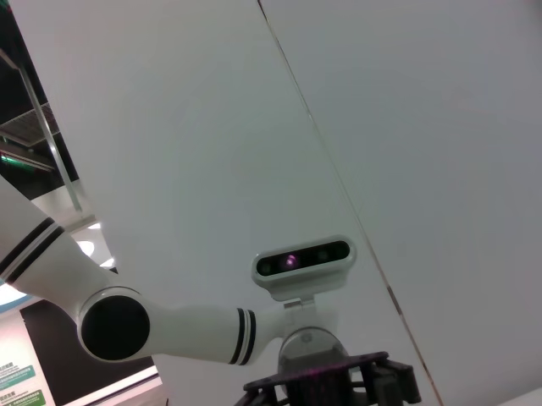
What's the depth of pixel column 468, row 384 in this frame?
72 cm

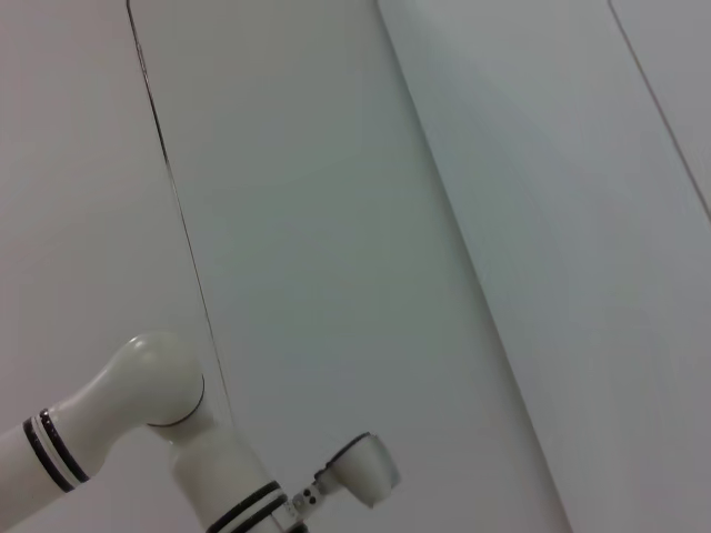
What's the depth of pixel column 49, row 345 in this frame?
77 cm

